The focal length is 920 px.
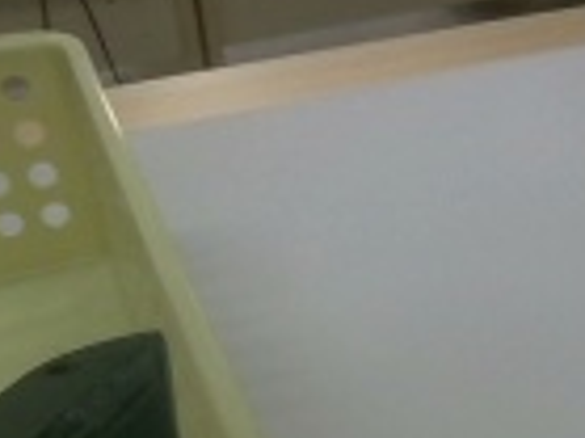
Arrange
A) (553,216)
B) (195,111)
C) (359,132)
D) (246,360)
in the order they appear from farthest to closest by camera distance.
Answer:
(195,111) → (359,132) → (553,216) → (246,360)

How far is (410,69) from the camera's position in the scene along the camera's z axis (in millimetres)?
537

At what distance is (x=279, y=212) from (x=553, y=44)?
26.6 cm

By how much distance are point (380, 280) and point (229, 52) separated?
133.6cm

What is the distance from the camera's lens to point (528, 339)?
0.301 meters

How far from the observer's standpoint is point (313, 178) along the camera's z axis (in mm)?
401

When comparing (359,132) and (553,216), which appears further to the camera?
(359,132)

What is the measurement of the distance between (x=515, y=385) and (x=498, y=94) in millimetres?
212

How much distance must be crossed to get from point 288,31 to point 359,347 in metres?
1.393

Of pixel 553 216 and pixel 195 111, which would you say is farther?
pixel 195 111

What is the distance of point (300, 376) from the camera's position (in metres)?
0.296

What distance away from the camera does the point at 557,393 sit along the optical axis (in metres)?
0.277

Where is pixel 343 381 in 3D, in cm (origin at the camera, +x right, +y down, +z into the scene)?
(1.6, 5.2, 29.3)

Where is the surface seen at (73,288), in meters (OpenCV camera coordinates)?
(-0.074, 0.025, 0.345)

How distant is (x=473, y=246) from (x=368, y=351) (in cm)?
7.2

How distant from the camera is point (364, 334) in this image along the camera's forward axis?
0.311m

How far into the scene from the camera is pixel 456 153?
412mm

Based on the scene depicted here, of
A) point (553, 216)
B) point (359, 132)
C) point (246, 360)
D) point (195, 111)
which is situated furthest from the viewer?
point (195, 111)

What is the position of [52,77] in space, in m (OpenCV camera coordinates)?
(-0.074, -0.044, 0.326)

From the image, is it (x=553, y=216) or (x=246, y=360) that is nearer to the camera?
(x=246, y=360)

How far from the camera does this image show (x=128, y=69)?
156.2cm

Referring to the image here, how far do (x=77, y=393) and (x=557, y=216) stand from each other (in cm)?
30.6

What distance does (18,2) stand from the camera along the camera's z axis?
1.453 meters
